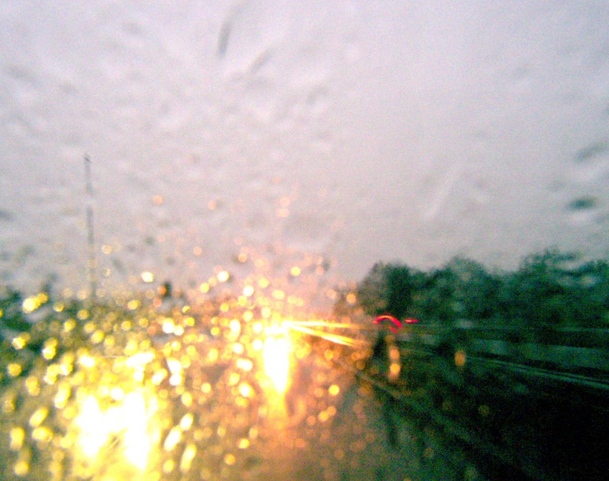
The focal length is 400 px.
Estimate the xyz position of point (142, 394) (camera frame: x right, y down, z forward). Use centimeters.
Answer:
(-386, 361, 864)

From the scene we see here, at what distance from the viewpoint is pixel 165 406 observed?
7282mm

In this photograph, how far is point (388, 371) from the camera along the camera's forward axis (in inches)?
425

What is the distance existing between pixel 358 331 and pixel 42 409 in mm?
9983

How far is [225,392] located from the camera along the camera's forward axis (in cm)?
864

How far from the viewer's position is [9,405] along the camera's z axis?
24.9ft

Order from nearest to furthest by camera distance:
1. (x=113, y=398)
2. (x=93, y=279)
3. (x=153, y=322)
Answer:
(x=113, y=398), (x=93, y=279), (x=153, y=322)

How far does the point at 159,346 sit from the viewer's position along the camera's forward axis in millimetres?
11110

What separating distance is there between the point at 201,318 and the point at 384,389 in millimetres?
60964

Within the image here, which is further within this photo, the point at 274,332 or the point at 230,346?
the point at 274,332

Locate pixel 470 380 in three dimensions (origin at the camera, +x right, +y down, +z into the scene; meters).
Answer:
(2.59, 2.19, 6.19)

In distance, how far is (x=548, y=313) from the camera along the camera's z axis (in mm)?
48023

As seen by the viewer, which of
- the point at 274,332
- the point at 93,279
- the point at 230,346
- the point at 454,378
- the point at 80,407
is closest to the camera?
the point at 454,378

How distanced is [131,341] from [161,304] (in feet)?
118

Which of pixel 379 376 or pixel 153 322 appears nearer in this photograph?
pixel 379 376

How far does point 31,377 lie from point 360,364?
1107 cm

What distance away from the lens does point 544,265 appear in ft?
222

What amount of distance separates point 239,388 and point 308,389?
1661 millimetres

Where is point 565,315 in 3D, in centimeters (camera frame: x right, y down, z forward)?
(2743, 816, 4442)

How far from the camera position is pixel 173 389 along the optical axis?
911 cm

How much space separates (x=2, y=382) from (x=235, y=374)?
718 centimetres

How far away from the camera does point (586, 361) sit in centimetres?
424
